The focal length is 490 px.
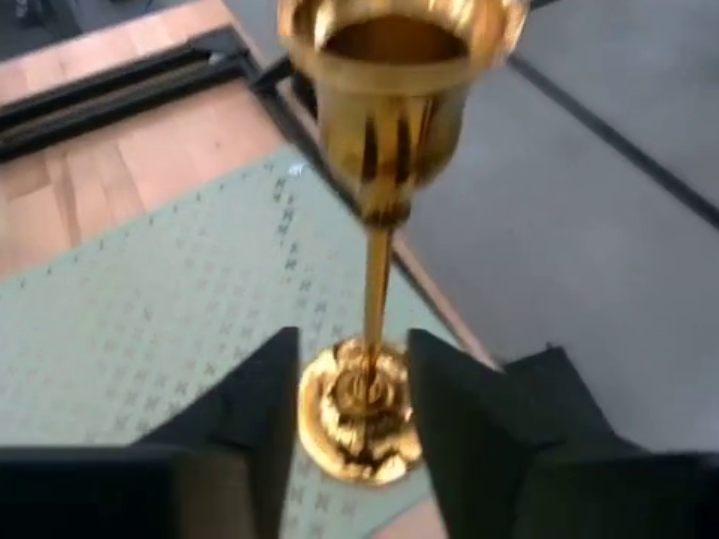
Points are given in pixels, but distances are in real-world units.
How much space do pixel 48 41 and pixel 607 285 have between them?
1965mm

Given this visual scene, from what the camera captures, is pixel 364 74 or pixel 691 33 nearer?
pixel 364 74

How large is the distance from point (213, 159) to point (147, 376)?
12.34 inches

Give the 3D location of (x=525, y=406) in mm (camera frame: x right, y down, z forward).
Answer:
(24, 20, 73)

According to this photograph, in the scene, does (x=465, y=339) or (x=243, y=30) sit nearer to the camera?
(x=465, y=339)

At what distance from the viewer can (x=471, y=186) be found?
1595mm

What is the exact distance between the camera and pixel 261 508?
67 mm

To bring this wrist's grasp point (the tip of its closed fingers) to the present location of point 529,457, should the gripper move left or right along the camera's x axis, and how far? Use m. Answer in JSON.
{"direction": "right", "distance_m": 0.020}

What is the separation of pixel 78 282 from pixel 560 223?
1480 mm

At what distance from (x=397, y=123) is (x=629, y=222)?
1.67 m

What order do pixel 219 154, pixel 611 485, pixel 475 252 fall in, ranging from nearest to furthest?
pixel 611 485
pixel 219 154
pixel 475 252

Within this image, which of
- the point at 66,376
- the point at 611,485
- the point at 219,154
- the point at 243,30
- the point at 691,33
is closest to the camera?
the point at 611,485

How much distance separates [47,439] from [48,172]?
0.37 metres

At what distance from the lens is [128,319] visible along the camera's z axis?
0.25 metres

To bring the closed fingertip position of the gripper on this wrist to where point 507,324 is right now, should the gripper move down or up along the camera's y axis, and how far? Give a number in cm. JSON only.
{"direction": "down", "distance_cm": 12.8}

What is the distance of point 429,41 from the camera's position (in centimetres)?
6.7

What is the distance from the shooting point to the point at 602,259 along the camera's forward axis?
1457 mm

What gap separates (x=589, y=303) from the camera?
1.38 meters

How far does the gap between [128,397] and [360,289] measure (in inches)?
5.09

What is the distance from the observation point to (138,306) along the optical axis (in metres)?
0.25

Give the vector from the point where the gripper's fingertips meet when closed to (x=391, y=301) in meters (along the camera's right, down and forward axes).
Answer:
(0.016, -0.001, 0.150)

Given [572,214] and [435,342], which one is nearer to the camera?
[435,342]

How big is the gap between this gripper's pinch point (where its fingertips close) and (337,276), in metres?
0.16

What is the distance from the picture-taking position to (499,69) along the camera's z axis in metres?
1.91

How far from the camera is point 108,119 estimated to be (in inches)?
20.36

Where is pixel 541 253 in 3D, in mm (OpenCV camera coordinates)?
(524, -46, 1464)

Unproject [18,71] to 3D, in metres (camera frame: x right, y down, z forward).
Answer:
(-0.431, -0.252, 0.572)
